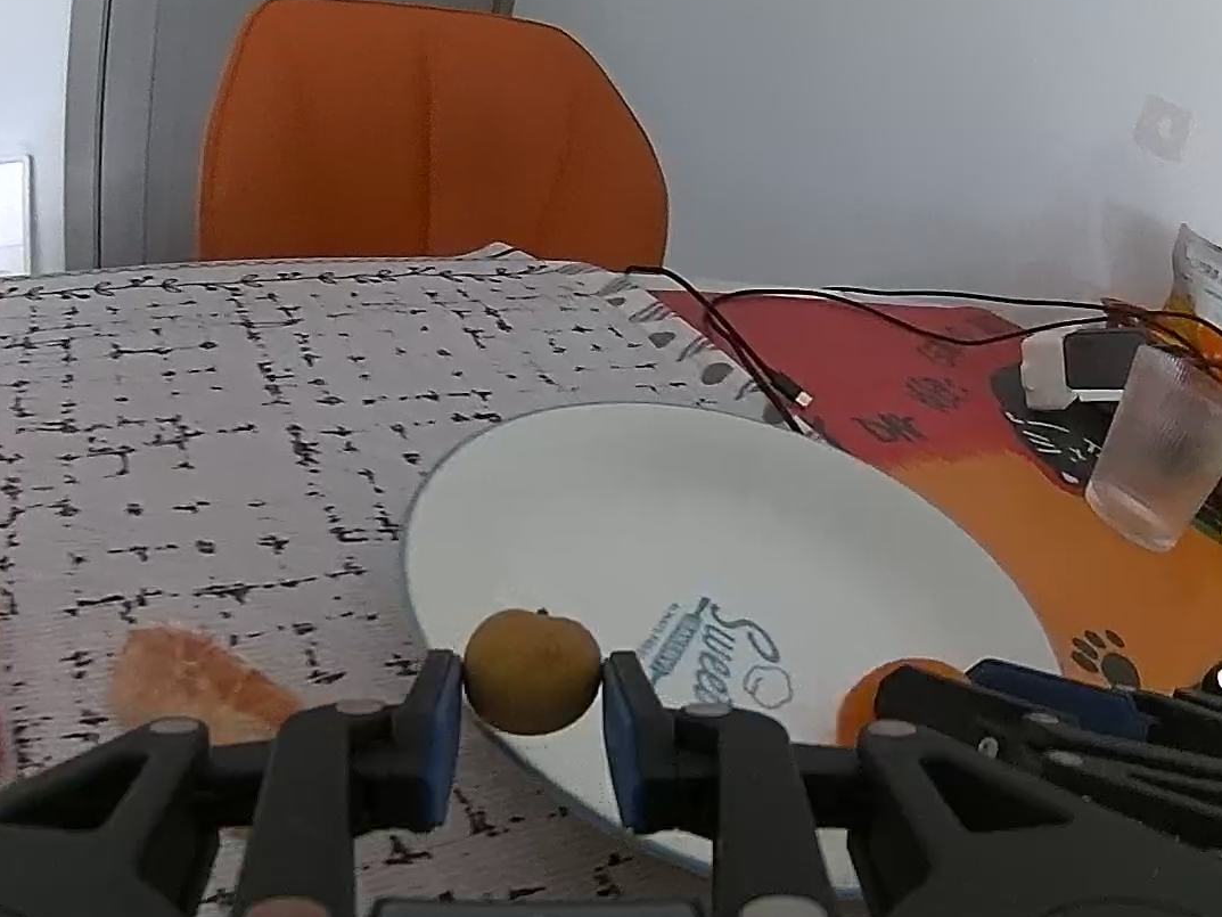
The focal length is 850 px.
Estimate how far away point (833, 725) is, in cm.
23.8
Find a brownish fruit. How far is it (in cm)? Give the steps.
Location: (529, 668)
Edges: (532, 612), (532, 735)
Span in pixels = 735 − 612 = 123 px
Actual span ≈ 2.2 cm
Distance from the camera = focal length × actual span / span in pixels = 850 × 2.2 / 123 = 15.2 cm
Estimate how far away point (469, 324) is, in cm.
43.0
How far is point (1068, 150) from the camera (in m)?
0.687
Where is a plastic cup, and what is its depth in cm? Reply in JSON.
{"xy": [1180, 426], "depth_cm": 37.5}
